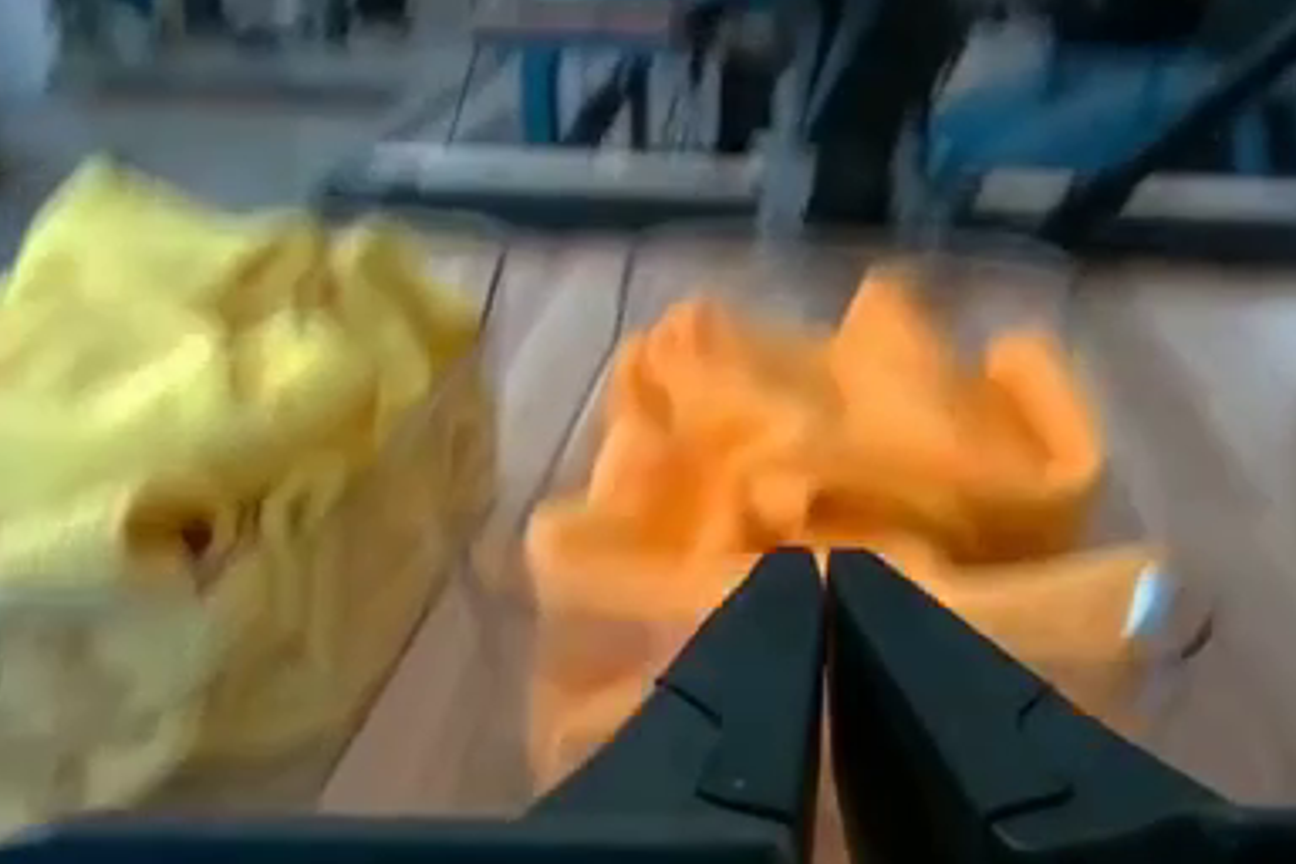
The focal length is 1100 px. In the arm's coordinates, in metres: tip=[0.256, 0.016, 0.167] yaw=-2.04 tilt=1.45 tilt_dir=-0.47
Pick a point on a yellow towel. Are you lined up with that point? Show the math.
Yellow towel: at (109, 443)
Spot straight below the gripper: below the picture
Gap right in the picture ≈ -0.164 m
Gap up in the picture ≈ 0.145 m
Picture right, in the arm's axes = (cos(yaw), sin(yaw)) = (cos(-2.04), sin(-2.04)) = (-0.452, -0.892)
Picture up, in the arm's axes = (-sin(yaw), cos(yaw)) = (0.892, -0.452)
Move = gap right * picture right + gap up * picture up = -0.164 * (-0.452, -0.892) + 0.145 * (0.892, -0.452) = (0.203, 0.081) m
Target = tip + move = (0.256, 0.016) + (0.203, 0.081) = (0.459, 0.097) m
Distance to move = sqrt(0.203^2 + 0.081^2) = 0.219 m
Lined up (within 0.02 m)? 0.219 >= 0.02, so no
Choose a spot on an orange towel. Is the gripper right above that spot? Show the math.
Orange towel: at (825, 440)
Spot straight below the gripper: below the picture
Gap right in the picture ≈ 0.017 m
Gap up in the picture ≈ 0.204 m
Picture right, in the arm's axes = (cos(yaw), sin(yaw)) = (cos(-2.04), sin(-2.04)) = (-0.452, -0.892)
Picture up, in the arm's axes = (-sin(yaw), cos(yaw)) = (0.892, -0.452)
Move = gap right * picture right + gap up * picture up = 0.017 * (-0.452, -0.892) + 0.204 * (0.892, -0.452) = (0.174, -0.107) m
Target = tip + move = (0.256, 0.016) + (0.174, -0.107) = (0.430, -0.091) m
Distance to move = sqrt(0.174^2 + (-0.107)^2) = 0.204 m
Lined up (within 0.02 m)? 0.204 >= 0.02, so no
